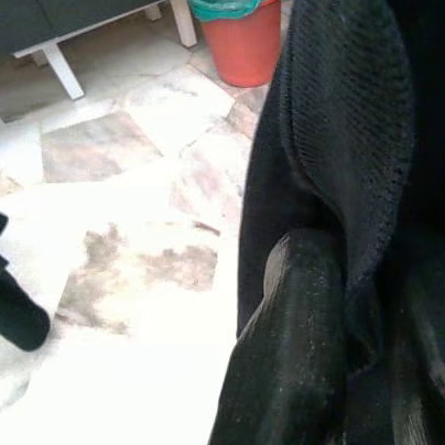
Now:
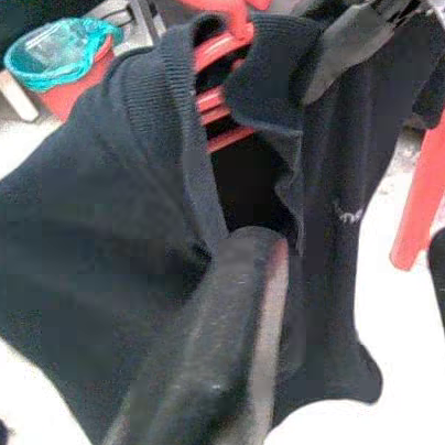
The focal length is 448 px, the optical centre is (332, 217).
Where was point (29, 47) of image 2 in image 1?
out of view
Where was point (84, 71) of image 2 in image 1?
[248, 11]
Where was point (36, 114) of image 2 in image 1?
[195, 41]
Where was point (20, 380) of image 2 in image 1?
[91, 278]
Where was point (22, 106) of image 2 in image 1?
[186, 31]
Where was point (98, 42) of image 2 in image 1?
out of view
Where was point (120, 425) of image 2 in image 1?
on the gripper
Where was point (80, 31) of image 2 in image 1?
out of view
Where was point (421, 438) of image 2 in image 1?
out of view
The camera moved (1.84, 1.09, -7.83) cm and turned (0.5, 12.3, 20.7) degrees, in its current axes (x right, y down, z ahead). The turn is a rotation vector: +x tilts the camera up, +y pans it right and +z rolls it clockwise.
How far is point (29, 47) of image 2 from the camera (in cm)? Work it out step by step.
Same point in image 1: out of view, so can't triangulate
Depth by eye ≈ 98.9 cm
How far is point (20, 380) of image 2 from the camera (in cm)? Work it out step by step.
Same point in image 1: (91, 278)
Lens distortion: too large to triangulate
Depth by eye ≈ 84.4 cm
